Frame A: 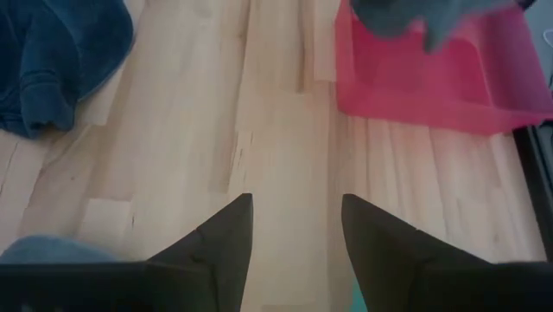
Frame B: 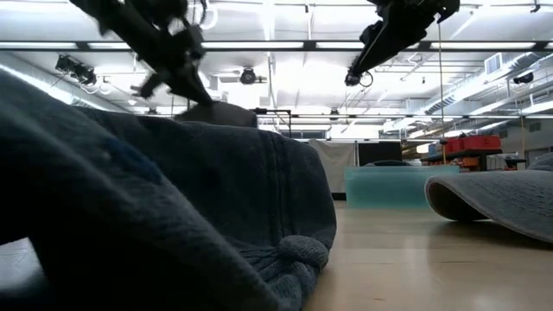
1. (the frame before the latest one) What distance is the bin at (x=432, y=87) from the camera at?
15.4 inches
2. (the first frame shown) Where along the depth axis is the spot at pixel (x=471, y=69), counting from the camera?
16.4 inches
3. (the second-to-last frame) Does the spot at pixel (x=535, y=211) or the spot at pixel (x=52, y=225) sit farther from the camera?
the spot at pixel (x=535, y=211)
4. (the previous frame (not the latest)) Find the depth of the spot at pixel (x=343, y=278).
11.2 inches
